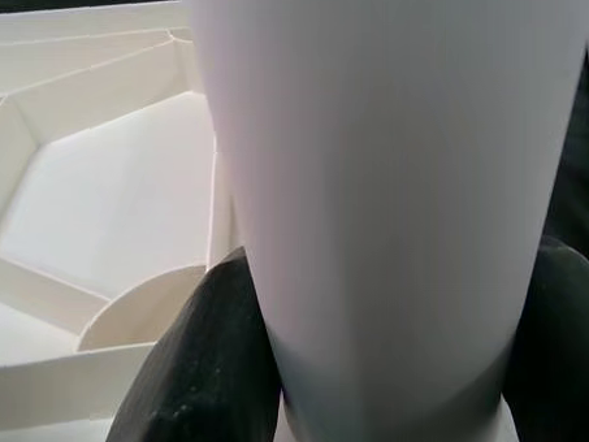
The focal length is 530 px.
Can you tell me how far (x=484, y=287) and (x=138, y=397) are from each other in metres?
0.041

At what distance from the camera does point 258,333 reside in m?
0.067

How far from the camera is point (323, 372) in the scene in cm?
6.4

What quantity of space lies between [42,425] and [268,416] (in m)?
0.140

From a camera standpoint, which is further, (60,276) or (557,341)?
(60,276)

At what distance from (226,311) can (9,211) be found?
0.772ft

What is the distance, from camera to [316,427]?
0.235 ft

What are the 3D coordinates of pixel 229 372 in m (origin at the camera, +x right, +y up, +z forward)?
(-0.007, -0.017, 0.060)

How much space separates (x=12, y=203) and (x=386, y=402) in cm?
25.4

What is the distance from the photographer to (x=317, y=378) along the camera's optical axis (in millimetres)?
65

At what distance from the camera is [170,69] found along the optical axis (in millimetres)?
324

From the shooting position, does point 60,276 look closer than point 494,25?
No

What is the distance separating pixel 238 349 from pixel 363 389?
1.6cm

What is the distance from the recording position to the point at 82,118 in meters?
0.317

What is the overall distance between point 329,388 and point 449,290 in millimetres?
21

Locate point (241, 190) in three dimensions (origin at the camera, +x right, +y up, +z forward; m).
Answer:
(-0.006, 0.003, 0.057)

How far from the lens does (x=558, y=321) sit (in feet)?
0.199

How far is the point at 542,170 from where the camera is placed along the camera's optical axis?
0.171 feet

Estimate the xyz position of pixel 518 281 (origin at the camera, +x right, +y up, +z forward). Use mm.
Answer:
(25, -7, 58)

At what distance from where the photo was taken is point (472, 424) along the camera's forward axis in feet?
0.226

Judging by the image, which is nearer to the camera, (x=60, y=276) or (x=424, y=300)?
(x=424, y=300)
